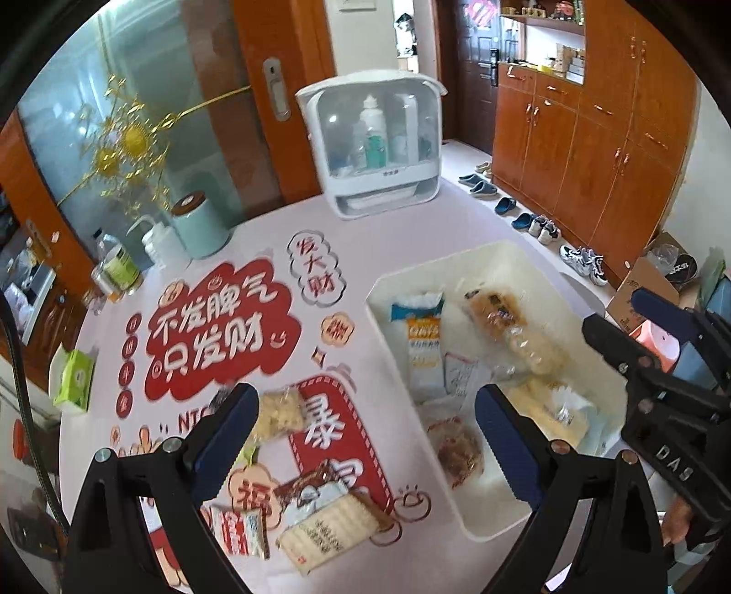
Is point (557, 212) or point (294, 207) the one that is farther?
point (557, 212)

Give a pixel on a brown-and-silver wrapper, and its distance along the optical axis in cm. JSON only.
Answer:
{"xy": [307, 494], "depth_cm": 26.2}

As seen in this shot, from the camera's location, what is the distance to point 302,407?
0.33 meters

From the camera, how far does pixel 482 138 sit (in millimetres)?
2345

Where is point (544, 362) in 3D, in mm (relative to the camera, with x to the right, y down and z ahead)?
(212, 62, 277)

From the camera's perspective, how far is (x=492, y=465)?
10.51 inches

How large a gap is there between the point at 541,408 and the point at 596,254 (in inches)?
66.76

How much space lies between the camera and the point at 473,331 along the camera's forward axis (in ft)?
1.24

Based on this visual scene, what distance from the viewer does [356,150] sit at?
481 mm

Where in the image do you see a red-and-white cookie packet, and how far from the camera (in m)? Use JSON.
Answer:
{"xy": [241, 532], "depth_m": 0.239}

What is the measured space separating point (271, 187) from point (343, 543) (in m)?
0.74

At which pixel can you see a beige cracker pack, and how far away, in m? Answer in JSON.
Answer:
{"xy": [329, 533], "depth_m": 0.232}

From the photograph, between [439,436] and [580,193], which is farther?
[580,193]

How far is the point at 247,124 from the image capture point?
1.647 ft

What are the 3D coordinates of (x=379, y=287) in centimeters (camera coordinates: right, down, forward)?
(2.1, -2.8, 35.5)

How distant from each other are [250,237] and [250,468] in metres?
0.49

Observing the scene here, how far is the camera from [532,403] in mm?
237

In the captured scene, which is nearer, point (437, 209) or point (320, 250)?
point (320, 250)

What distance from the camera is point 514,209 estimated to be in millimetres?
1735

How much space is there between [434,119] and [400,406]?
510mm

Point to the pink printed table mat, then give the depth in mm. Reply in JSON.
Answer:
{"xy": [256, 255], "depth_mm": 551}
